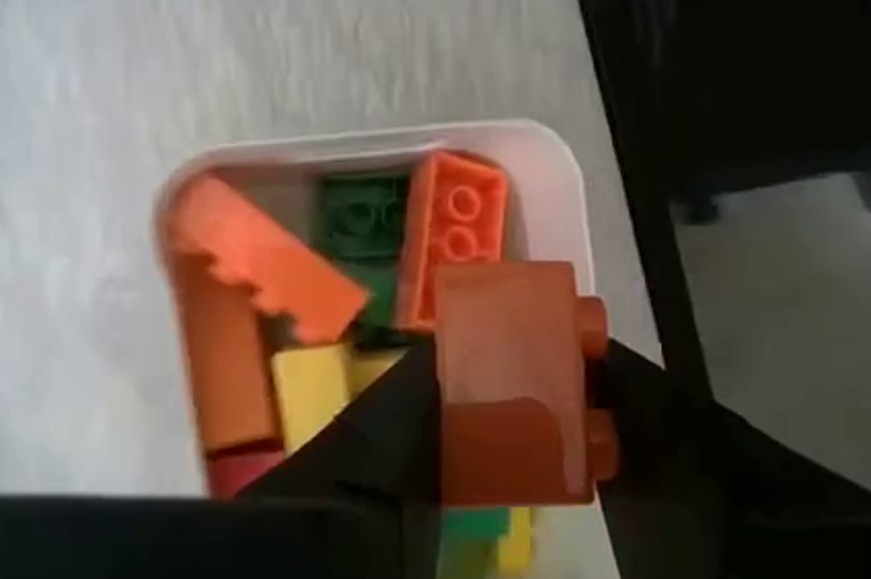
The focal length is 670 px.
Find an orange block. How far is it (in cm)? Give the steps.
Pixel: (461, 187)
Edges: (405, 239), (501, 247)
Apparent size = sqrt((501 - 405)^2 + (247 - 239)^2) = 96 px
Actual size: about 3.6 cm
Depth = focal length * actual size / apparent size = 670 * 3.6 / 96 = 25.1 cm
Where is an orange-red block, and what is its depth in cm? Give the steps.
Pixel: (528, 448)
Edges: (520, 261), (530, 503)
Apparent size = sqrt((530 - 520)^2 + (503 - 261)^2) = 242 px
Actual size: about 3.1 cm
Depth = focal length * actual size / apparent size = 670 * 3.1 / 242 = 8.6 cm
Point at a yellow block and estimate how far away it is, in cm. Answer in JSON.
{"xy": [311, 368], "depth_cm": 22.2}
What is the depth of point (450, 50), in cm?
30.0
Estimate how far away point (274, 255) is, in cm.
20.8
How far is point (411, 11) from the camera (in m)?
0.29
